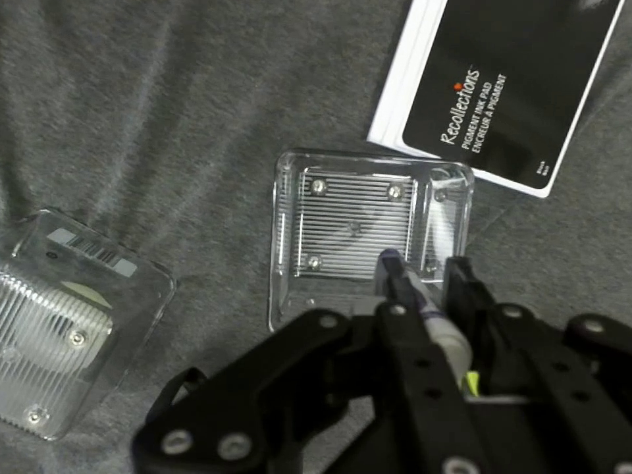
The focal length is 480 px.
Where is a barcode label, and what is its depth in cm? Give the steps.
Position in the image: (92, 252)
Edge pixels: (54, 231), (134, 270)
Size in pixels = √((134 - 54)² + (270 - 231)²) = 89 px
Actual size ≈ 5.2 cm
Depth = focal length × actual size / size in pixels = 480 × 5.2 / 89 = 28.0 cm
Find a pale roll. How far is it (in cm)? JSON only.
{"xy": [51, 332], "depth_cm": 24.8}
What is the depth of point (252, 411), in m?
0.090
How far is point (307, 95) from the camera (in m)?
0.306
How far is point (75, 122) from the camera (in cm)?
29.9
